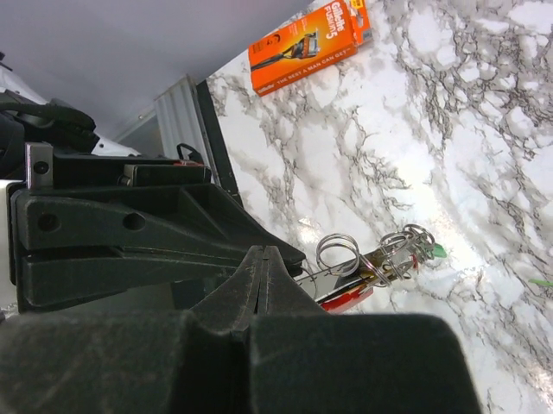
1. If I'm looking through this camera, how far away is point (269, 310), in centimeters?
7.8 centimeters.
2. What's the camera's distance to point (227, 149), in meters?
0.585 meters.
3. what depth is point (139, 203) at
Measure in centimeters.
17.4 centimeters.
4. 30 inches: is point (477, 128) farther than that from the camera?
No.
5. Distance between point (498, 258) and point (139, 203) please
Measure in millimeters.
361 millimeters.
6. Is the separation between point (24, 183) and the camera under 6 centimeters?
No.
